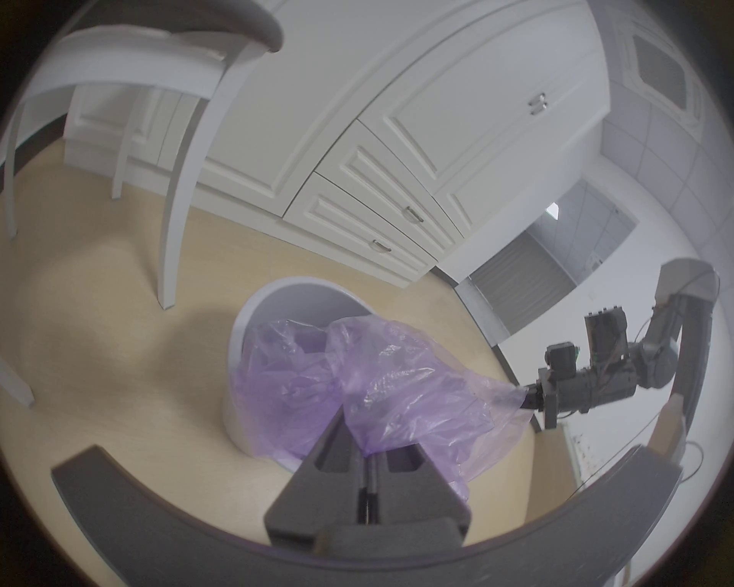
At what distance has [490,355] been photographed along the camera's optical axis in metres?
1.802

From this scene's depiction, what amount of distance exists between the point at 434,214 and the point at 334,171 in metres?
0.446

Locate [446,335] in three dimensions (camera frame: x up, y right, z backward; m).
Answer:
(-0.264, 0.508, -1.204)

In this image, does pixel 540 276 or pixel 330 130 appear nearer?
pixel 330 130

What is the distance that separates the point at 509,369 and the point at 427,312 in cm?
150.6

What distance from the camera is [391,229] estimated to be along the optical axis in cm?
75.3

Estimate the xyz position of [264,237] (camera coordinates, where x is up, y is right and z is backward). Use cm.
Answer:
(18.7, -33.8, -59.9)

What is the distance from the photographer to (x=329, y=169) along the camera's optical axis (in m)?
0.501

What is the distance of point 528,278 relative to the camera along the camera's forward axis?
5.132m

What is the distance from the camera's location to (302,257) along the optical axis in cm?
68.5

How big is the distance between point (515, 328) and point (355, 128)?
21.499 ft

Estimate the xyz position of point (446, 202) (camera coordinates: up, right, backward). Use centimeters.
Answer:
(37.0, 32.0, -72.4)

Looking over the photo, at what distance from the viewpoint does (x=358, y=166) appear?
1.695ft

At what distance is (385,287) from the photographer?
3.299ft

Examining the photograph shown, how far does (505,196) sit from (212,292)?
118.2cm

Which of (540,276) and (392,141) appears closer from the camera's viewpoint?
(392,141)

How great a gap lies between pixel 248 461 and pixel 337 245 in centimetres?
70.3

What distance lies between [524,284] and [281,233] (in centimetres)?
697.5

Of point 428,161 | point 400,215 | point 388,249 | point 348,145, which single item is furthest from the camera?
point 388,249

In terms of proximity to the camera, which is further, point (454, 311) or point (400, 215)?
point (454, 311)

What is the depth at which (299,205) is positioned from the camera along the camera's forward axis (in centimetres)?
56.1

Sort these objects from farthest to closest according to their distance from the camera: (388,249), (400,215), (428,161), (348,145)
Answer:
(388,249), (400,215), (428,161), (348,145)

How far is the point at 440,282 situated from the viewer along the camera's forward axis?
2171 mm
